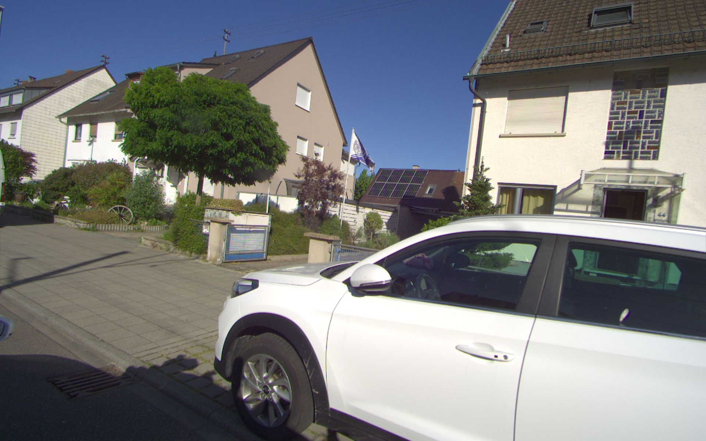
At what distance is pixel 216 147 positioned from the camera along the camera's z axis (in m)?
8.77

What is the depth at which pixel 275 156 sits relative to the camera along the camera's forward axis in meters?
10.3

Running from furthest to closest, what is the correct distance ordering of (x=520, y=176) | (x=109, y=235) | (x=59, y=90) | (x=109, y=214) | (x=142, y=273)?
(x=59, y=90) → (x=109, y=214) → (x=109, y=235) → (x=520, y=176) → (x=142, y=273)

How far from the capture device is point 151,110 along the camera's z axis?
893 centimetres

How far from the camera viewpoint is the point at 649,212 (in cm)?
903

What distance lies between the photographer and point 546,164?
10.3m

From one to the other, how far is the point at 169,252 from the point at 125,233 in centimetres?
496

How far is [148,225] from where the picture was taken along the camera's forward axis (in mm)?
13816

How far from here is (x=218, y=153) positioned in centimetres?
900

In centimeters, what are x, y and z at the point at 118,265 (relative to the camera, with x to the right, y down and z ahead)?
(-476, 69, 733)

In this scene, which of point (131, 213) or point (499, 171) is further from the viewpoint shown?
point (131, 213)

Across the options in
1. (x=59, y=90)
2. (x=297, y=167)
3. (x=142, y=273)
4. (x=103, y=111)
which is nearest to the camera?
(x=142, y=273)

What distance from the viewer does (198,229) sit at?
8888 mm

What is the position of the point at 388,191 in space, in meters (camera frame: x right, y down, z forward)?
(2.75, -3.08, 29.64)

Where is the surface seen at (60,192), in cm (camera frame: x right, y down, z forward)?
(-1433, -178, 1768)

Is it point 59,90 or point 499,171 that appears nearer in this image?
point 499,171

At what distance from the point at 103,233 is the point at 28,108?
28.8 m

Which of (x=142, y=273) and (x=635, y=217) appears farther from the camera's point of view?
(x=635, y=217)

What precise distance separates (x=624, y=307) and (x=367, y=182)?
35.7 m

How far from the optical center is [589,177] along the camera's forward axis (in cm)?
966

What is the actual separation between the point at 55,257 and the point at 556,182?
12.3 metres

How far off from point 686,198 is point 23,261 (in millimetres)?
14438

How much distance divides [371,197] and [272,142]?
2052cm
